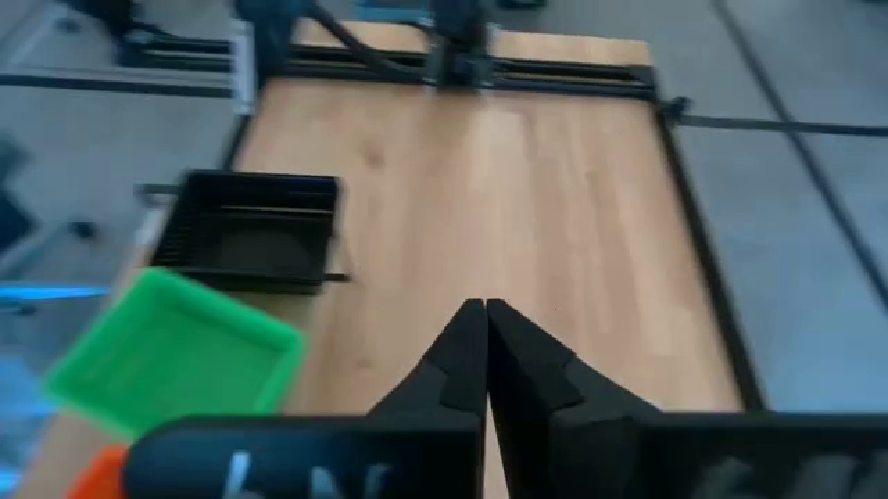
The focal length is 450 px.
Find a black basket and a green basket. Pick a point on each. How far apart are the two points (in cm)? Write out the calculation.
Black basket: at (244, 240), depth ≈ 47.3 cm
Green basket: at (183, 354), depth ≈ 39.2 cm
Gap across the image ≈ 10.4 cm
Depth gap = 47.3 − 39.2 = 8.1 cm
Distance = √(gap across the image² + depth gap²) = √(10.4² + 8.1²) = 13.2 cm
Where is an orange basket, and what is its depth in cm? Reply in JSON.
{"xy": [103, 480], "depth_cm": 34.4}
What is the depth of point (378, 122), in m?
0.788
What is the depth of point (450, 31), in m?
0.754
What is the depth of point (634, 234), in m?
0.685
